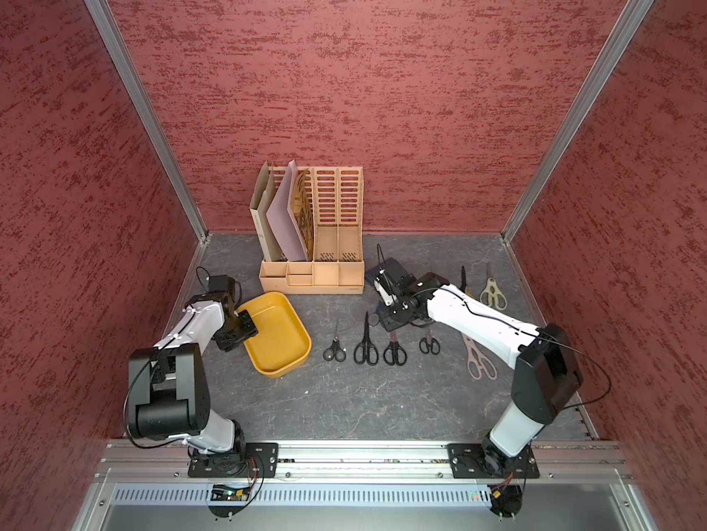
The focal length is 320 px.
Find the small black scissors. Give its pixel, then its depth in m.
(334, 352), 0.929 m
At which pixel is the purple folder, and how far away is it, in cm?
(279, 215), 95.7 cm
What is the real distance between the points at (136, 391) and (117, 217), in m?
0.54
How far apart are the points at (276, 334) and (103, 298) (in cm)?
44.1
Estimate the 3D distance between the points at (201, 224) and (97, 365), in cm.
62.1
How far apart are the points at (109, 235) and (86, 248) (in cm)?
8.2
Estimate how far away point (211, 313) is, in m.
0.61
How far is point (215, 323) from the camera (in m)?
0.63
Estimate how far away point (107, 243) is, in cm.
76.9
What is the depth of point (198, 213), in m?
1.19
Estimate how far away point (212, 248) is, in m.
1.20
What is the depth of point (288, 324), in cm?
98.3
